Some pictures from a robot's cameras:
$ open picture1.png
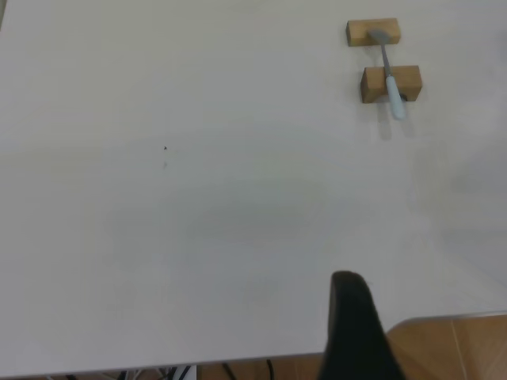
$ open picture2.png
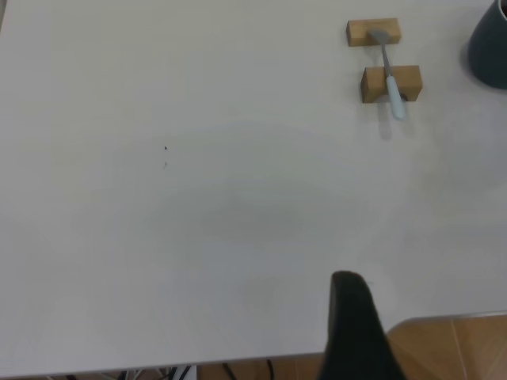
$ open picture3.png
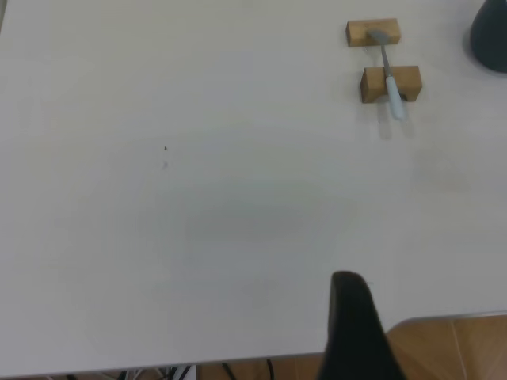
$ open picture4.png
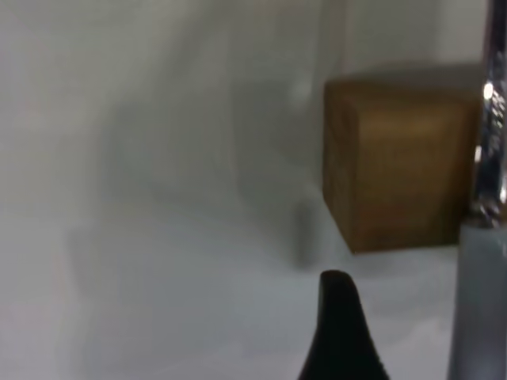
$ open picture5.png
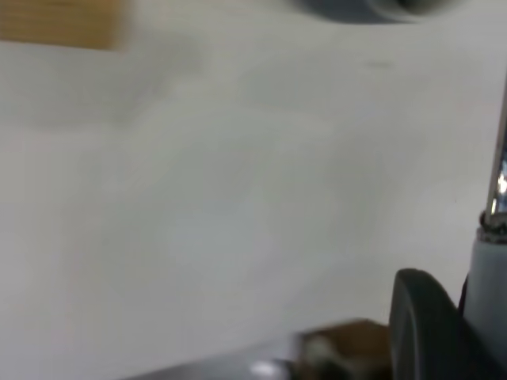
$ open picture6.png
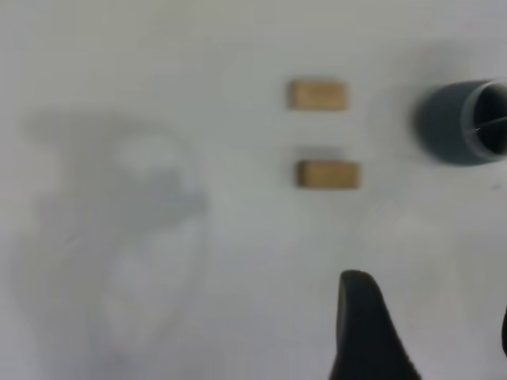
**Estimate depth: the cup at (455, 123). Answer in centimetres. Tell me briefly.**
Maybe 51.8 centimeters.

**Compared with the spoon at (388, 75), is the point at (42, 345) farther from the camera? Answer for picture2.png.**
No.

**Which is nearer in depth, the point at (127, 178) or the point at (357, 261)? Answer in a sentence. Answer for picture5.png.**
The point at (127, 178) is the nearer one.

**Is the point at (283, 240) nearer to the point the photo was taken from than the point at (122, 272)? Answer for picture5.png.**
No.

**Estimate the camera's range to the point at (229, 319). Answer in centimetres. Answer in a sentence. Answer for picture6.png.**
The depth is 52.7 centimeters.

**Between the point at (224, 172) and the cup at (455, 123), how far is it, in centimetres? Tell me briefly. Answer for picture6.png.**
About 25.1 centimeters.

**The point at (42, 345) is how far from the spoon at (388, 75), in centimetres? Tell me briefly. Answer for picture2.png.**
Estimated: 44.5 centimeters.

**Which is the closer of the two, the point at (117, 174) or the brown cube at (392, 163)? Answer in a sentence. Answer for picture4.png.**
The brown cube at (392, 163) is closer to the camera.

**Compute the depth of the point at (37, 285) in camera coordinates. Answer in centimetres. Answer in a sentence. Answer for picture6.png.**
It's about 48.9 centimeters away.

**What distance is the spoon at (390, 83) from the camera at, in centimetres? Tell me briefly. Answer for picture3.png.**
Around 52.3 centimeters.

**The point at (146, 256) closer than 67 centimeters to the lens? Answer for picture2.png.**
Yes.

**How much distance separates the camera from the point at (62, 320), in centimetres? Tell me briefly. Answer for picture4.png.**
15.2 centimeters or so.

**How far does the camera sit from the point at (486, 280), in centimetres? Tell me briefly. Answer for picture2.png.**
Around 46.8 centimeters.

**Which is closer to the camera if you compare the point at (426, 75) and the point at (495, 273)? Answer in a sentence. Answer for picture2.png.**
That's the point at (495, 273).

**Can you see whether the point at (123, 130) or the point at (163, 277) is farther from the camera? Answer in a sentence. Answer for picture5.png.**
My answer is the point at (163, 277).

